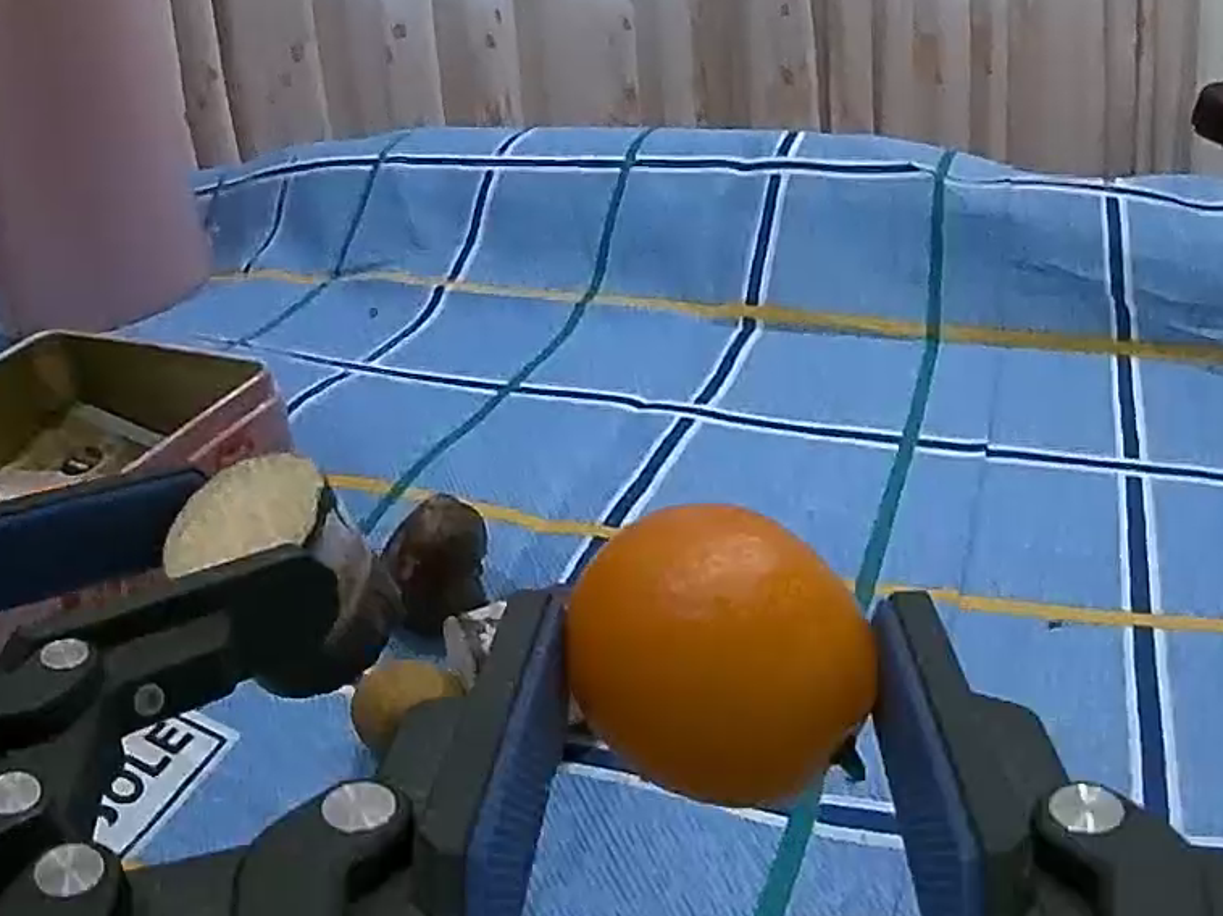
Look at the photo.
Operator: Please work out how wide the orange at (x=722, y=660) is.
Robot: Around 3.7 cm.
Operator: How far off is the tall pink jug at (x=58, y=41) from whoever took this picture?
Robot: Around 42.0 cm.
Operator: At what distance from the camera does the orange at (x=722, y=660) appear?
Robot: Around 10.5 cm.
